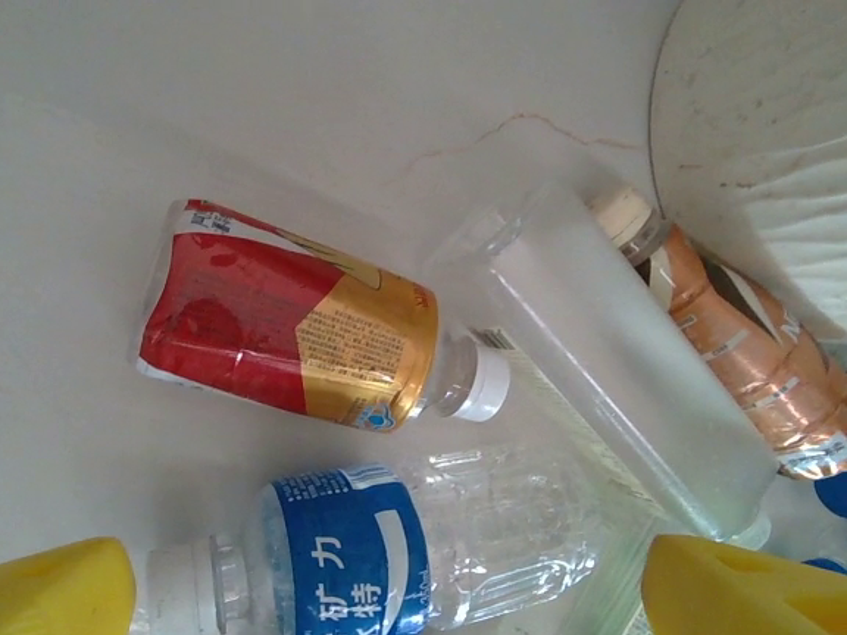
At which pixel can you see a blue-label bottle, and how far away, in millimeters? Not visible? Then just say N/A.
(349, 565), 181 millimetres
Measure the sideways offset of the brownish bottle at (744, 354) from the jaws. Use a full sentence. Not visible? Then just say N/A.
The side offset from the fingertips to the brownish bottle at (744, 354) works out to 157 millimetres to the right.
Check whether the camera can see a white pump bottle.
No
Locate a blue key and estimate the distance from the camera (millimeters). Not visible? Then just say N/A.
N/A
